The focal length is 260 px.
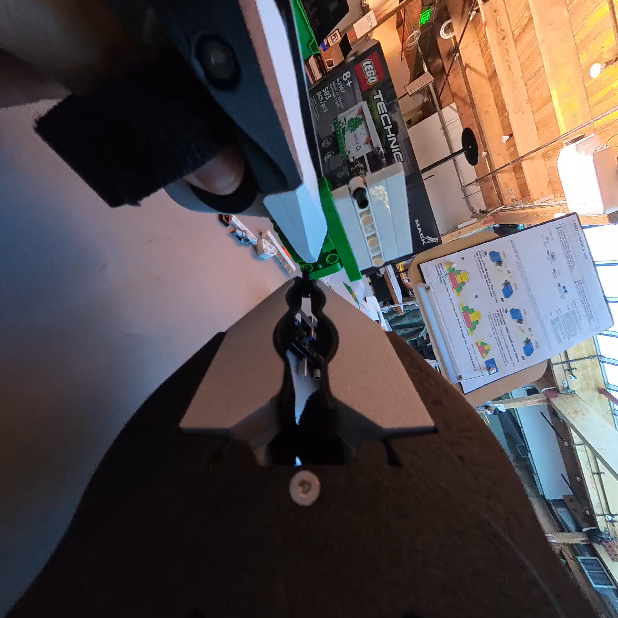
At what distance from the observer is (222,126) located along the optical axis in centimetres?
6.7

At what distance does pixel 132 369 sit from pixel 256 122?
0.351 ft

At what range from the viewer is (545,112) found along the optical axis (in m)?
3.979

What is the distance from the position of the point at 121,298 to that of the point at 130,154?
0.241ft

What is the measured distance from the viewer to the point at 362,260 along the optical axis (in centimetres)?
15.3

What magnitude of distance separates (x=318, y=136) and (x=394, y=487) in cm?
56.8

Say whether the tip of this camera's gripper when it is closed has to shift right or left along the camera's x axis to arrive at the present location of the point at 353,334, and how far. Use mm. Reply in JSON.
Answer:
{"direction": "right", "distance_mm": 17}

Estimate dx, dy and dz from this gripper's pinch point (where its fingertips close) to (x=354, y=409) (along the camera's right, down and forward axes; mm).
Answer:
(13, 41, -84)

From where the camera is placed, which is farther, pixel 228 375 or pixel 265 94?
pixel 228 375

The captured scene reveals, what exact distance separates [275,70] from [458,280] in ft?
1.938

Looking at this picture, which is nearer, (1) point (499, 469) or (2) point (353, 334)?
(1) point (499, 469)

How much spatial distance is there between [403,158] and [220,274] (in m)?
0.453

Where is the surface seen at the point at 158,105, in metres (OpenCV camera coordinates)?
(-0.036, -0.048, 0.061)

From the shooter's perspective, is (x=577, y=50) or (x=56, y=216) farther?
(x=577, y=50)

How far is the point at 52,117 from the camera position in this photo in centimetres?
6.0

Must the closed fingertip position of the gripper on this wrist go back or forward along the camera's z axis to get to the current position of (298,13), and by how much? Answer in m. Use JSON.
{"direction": "forward", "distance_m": 0.177}

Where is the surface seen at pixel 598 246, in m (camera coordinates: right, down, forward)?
(5.335, -1.160, 4.778)

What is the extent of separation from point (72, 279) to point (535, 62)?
6259mm

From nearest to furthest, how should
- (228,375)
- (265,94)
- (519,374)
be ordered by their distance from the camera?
(265,94) → (228,375) → (519,374)

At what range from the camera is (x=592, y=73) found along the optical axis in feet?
9.128

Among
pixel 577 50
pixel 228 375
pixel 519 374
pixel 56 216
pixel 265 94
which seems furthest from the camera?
pixel 577 50

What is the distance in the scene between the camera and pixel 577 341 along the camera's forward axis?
1.925 ft

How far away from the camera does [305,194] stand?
3.52 inches

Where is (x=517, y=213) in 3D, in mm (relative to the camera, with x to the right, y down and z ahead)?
(3830, -1754, 4765)

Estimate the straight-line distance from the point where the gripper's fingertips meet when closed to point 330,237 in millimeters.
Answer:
30

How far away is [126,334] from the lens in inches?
4.47

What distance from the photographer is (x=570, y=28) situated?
120.98 inches
